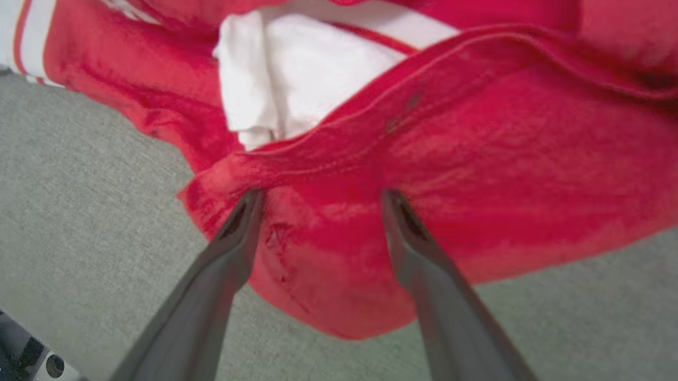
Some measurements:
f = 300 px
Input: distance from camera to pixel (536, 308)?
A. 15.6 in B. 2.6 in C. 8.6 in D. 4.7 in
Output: D
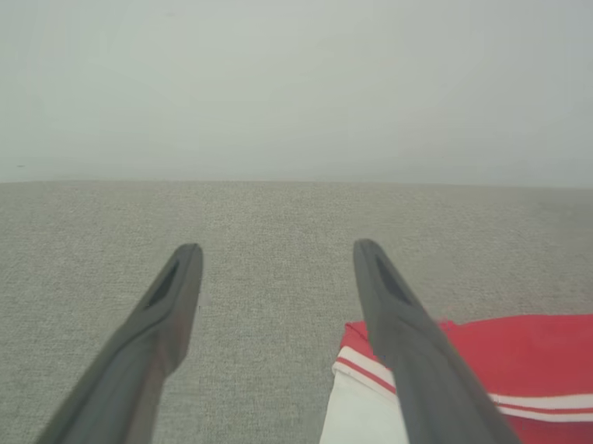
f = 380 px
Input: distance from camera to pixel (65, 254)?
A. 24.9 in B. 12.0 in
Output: B
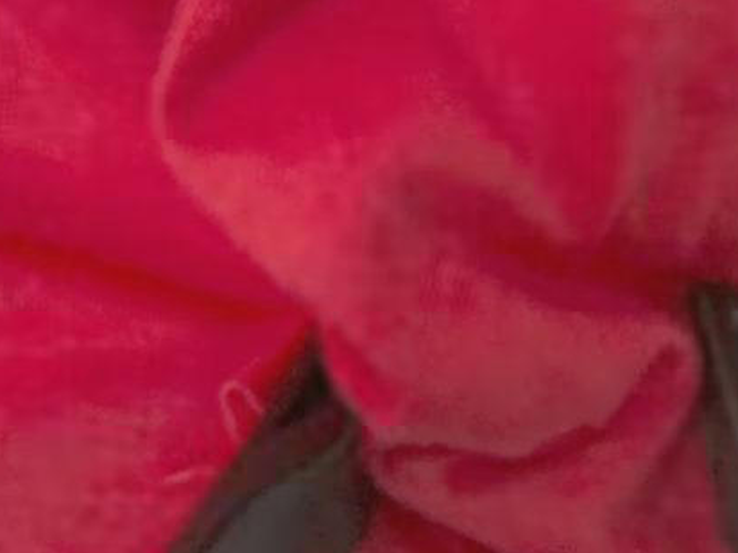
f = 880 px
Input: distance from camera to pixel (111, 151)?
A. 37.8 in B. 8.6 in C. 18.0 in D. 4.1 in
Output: D
